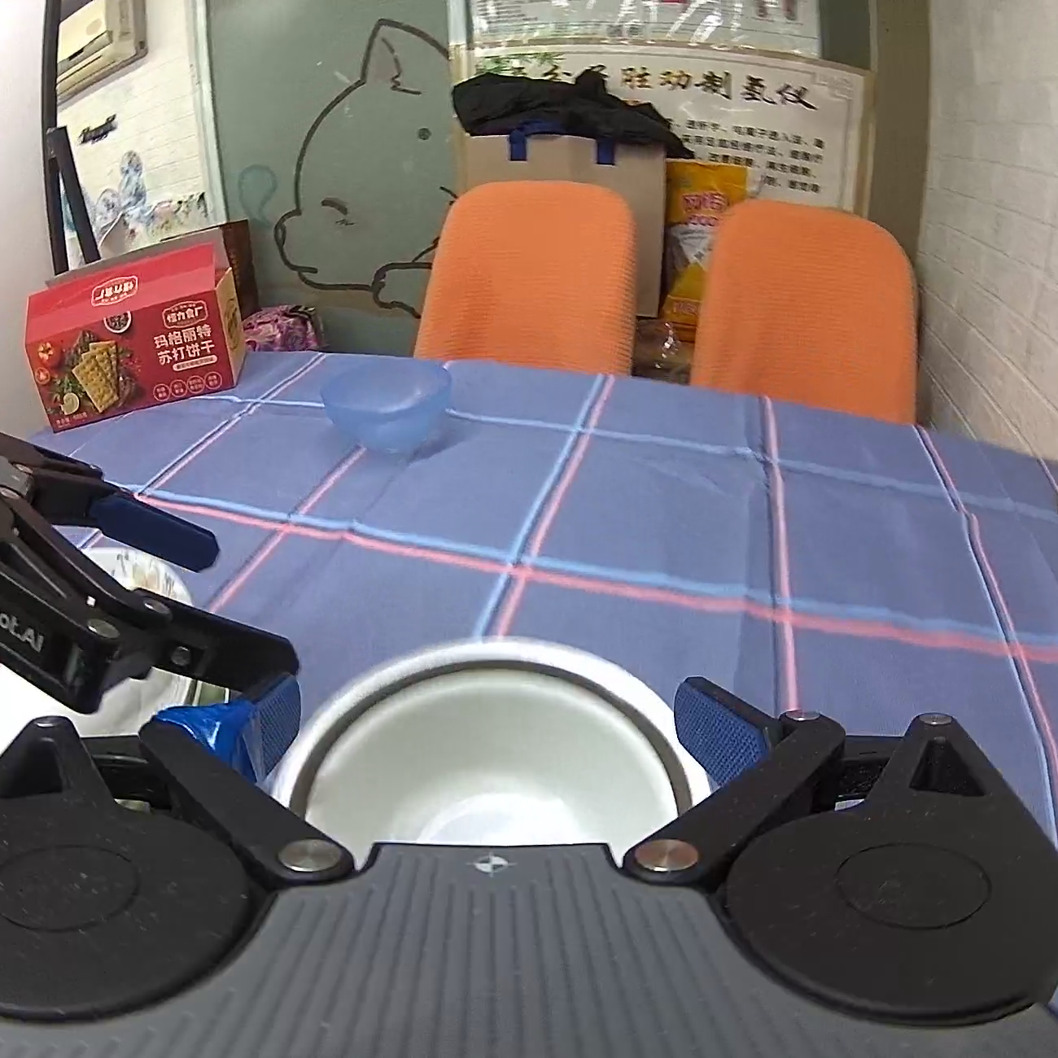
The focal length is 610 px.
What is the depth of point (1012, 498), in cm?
35.5
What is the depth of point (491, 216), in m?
0.91
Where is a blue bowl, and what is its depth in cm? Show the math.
Pixel: (388, 402)
Edge pixels: (321, 397), (445, 410)
Span in the image = sqrt((445 - 321)^2 + (410 - 397)^2) = 125 px
True span: about 9.3 cm
Distance = focal length * true span / span in the image = 610 * 9.3 / 125 = 45.4 cm
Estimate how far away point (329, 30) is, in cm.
114.9
